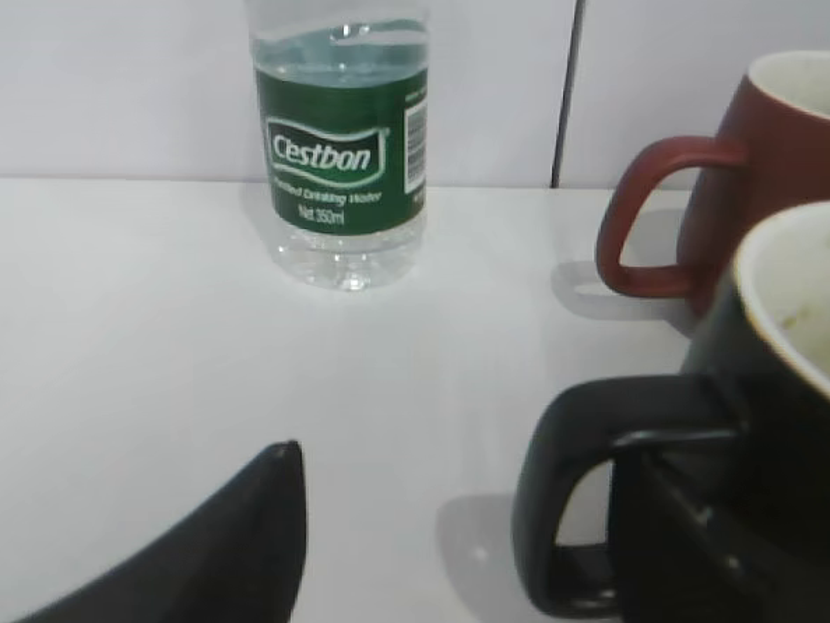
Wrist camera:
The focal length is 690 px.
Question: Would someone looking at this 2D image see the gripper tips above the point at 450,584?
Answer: Yes.

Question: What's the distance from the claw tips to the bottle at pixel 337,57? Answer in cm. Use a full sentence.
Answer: The bottle is located 14.3cm from the end effector's fingertips.

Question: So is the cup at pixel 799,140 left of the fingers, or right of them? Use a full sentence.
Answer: Measured against the claw, the cup at pixel 799,140 lies right.

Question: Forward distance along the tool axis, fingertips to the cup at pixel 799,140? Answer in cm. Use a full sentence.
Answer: The approach-axis offset between the TCP and the cup at pixel 799,140 is 9.6cm.

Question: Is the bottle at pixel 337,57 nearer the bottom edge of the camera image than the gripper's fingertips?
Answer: No.

